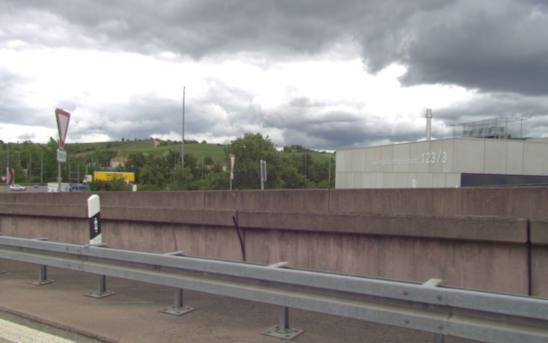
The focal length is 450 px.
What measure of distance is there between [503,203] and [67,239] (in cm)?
913

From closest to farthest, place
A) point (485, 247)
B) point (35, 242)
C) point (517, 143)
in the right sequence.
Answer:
point (485, 247), point (35, 242), point (517, 143)

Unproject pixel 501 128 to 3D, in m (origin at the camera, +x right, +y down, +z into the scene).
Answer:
(38.79, -7.18, 79.77)

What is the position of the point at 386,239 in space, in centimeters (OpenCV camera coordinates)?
(109, 65, 447)

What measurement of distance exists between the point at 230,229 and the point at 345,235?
156 centimetres

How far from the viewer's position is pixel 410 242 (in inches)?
171

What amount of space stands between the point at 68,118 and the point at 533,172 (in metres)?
55.9

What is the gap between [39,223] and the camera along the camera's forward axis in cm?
786

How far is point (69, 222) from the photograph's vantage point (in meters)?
7.37

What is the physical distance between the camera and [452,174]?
2078 inches

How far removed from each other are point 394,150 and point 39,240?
61131mm

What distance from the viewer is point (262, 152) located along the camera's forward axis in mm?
77422

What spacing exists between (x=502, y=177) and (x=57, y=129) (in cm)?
5302

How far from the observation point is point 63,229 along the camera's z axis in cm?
746

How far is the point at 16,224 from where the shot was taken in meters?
8.23

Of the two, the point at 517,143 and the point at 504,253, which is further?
the point at 517,143

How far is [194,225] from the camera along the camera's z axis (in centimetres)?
580

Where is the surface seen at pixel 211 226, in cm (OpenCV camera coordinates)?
(-80, 68, 570)

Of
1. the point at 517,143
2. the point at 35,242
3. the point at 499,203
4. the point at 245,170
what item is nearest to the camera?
the point at 35,242

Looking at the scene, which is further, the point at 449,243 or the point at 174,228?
the point at 174,228

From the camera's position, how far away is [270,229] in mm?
5229

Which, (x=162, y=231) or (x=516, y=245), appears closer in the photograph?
(x=516, y=245)

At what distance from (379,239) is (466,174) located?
52221 mm
